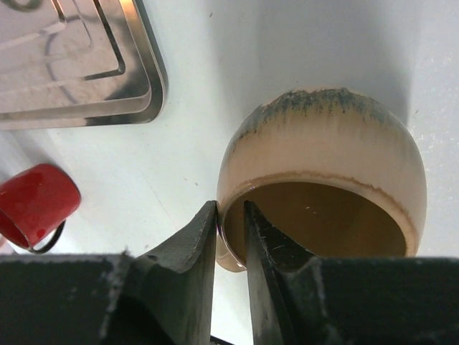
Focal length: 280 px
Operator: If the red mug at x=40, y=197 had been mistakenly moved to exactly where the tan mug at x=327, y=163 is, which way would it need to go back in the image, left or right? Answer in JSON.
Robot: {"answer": "left"}
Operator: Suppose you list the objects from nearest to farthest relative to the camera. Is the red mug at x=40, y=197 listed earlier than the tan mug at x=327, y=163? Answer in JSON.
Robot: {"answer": "no"}
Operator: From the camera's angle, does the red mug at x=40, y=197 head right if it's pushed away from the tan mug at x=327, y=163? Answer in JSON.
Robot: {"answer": "no"}
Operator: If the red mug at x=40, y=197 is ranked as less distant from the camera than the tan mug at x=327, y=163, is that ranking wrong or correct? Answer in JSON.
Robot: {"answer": "wrong"}
